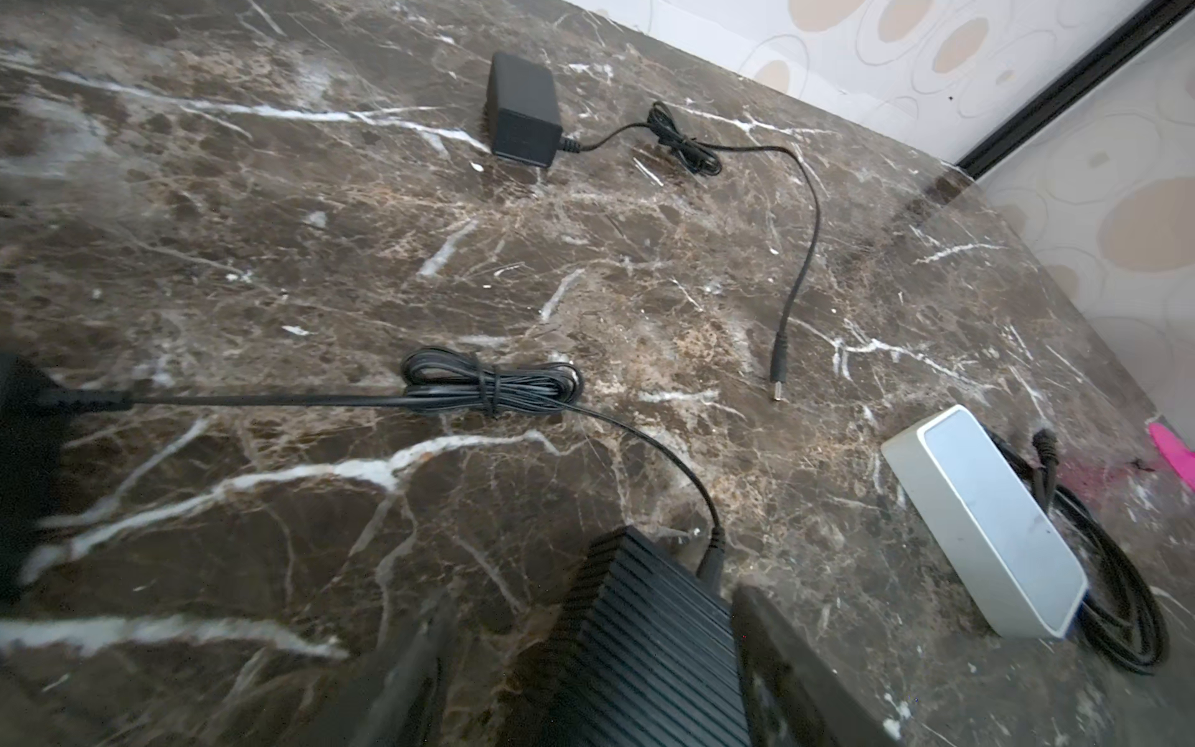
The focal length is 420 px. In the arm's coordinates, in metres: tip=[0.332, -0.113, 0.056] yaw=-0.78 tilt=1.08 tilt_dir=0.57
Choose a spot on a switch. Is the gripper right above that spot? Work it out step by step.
Switch: pixel (646, 647)
Going straight down, the gripper lands at: (528, 628)
Offset right in the image ≈ 0.029 m
Offset up in the image ≈ -0.005 m
Image right, in the arm's axes = (cos(yaw), sin(yaw)) = (cos(-0.78), sin(-0.78)) = (0.711, -0.703)
Image up, in the arm's axes = (-sin(yaw), cos(yaw)) = (0.703, 0.711)
Move = offset right × image right + offset up × image up = 0.029 × (0.711, -0.703) + (-0.005) × (0.703, 0.711) = (0.017, -0.024) m
Target = tip + move = (0.332, -0.113) + (0.017, -0.024) = (0.349, -0.137) m
Length of the move = √(0.017² + (-0.024)²) = 0.029 m
Lined up (within 0.02 m)? 0.029 ≥ 0.02, so no
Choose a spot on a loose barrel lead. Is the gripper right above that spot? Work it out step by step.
Loose barrel lead: pixel (779, 381)
Going straight down, the gripper lands at: (528, 628)
Offset right in the image ≈ 0.129 m
Offset up in the image ≈ 0.109 m
Image right, in the arm's axes = (cos(yaw), sin(yaw)) = (cos(-0.78), sin(-0.78)) = (0.711, -0.703)
Image up, in the arm's axes = (-sin(yaw), cos(yaw)) = (0.703, 0.711)
Move = offset right × image right + offset up × image up = 0.129 × (0.711, -0.703) + 0.109 × (0.703, 0.711) = (0.168, -0.013) m
Target = tip + move = (0.332, -0.113) + (0.168, -0.013) = (0.500, -0.126) m
Length of the move = √(0.168² + (-0.013)²) = 0.169 m
Lined up (within 0.02 m)? 0.169 ≥ 0.02, so no
